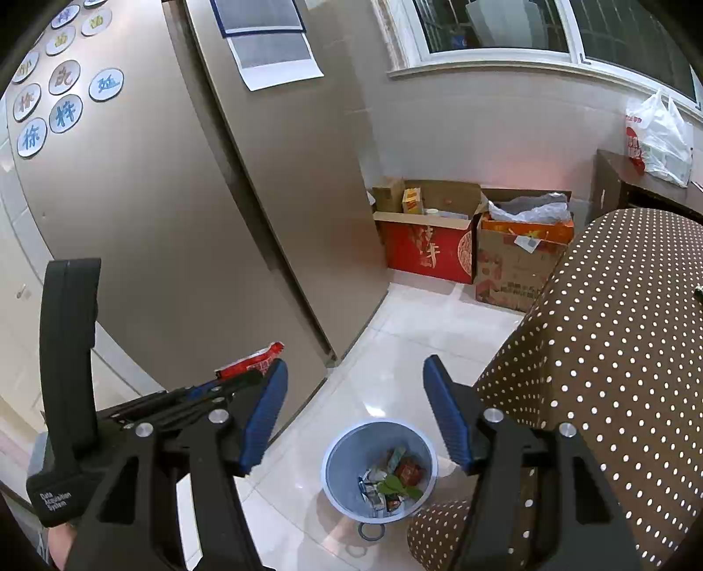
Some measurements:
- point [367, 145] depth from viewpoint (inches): 46.6
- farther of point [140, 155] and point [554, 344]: point [140, 155]
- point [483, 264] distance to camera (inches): 36.9
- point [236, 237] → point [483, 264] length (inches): 33.2
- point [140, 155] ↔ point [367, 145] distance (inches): 42.3
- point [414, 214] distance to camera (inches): 42.5
